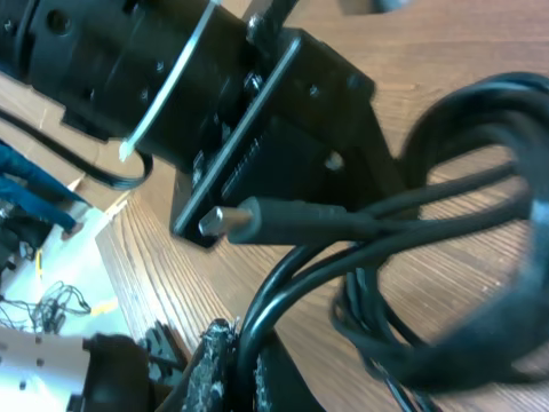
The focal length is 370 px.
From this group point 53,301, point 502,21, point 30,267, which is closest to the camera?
point 502,21

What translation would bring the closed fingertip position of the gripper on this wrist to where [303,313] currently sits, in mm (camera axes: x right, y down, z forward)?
(38, 86, 326)

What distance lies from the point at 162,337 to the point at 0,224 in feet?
12.660

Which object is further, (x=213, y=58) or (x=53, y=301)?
(x=53, y=301)

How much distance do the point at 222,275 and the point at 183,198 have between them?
16.92 inches

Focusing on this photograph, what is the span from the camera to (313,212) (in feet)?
0.297

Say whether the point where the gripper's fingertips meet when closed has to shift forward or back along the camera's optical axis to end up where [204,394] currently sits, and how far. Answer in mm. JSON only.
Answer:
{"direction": "back", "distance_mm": 35}

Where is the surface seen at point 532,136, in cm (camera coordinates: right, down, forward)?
(9.0, -2.4, 13.4)

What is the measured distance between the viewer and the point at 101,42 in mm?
97

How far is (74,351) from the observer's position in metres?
0.295

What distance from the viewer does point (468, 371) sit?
0.422 feet

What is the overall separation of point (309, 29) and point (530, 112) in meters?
0.790

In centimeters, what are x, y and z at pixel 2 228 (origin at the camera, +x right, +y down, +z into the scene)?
(-264.3, 21.8, 343.3)

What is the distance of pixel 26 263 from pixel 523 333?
406.0 cm

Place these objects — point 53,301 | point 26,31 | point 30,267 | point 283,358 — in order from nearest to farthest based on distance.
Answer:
1. point 283,358
2. point 26,31
3. point 53,301
4. point 30,267

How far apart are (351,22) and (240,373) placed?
798mm

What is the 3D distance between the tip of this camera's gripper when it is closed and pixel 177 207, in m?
0.045

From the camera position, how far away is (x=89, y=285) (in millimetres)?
2441

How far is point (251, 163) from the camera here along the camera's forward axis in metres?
0.099

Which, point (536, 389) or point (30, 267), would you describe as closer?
point (536, 389)

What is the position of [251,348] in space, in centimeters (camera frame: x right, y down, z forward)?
(-0.5, 2.9, 7.6)

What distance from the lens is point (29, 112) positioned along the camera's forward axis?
0.697 metres

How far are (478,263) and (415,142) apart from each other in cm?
24.2

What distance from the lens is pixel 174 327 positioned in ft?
1.705

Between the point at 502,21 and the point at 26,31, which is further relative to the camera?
the point at 502,21

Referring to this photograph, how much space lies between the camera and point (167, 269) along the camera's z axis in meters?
0.608

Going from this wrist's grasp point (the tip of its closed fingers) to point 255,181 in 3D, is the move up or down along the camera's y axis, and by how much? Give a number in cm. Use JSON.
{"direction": "up", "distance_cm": 4.1}
